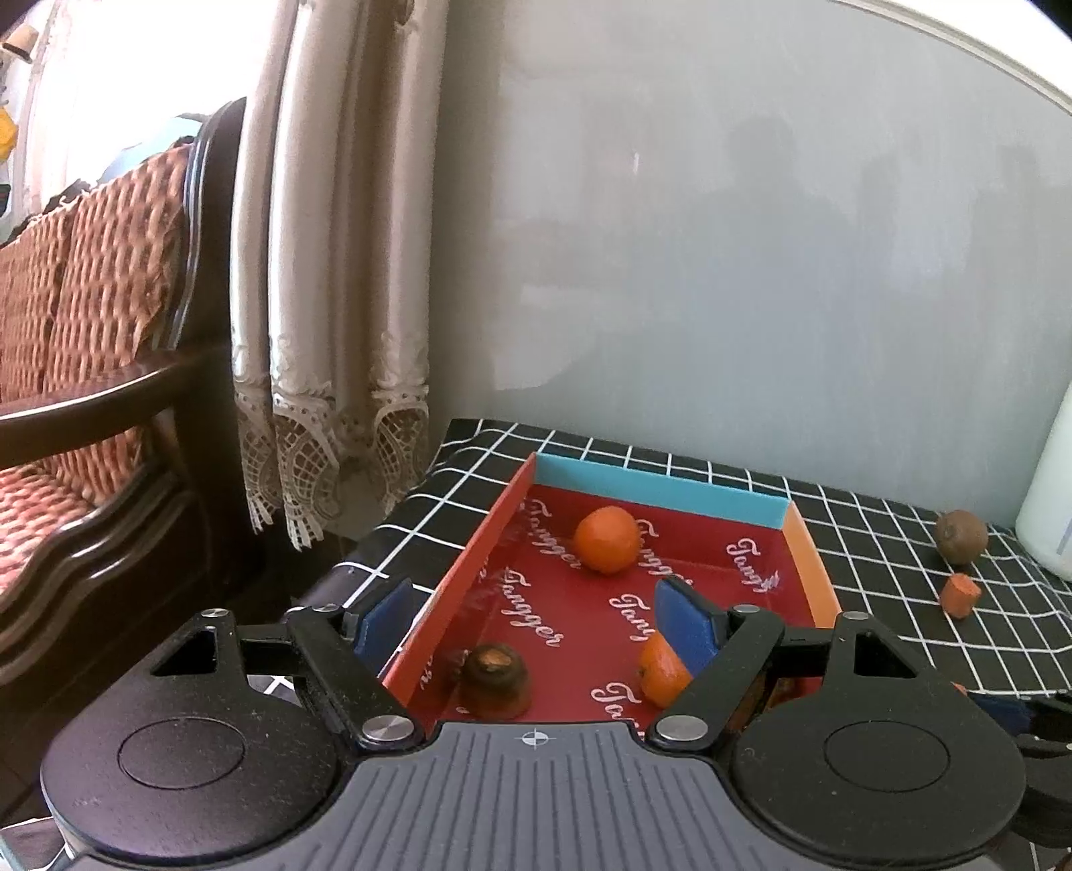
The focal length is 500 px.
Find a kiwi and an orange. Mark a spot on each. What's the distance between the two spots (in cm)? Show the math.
Kiwi: pixel (493, 681), depth ≈ 18.7 cm
Orange: pixel (608, 537), depth ≈ 27.7 cm
Offset in the image plane ≈ 7.4 cm
Depth offset = 27.7 - 18.7 = 9.0 cm
Straight-line distance = sqrt(offset in the image plane^2 + depth offset^2) = sqrt(7.4^2 + 9.0^2) = 11.7 cm
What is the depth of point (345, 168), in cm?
40.6
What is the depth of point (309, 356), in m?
0.431
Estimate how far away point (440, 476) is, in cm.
39.3
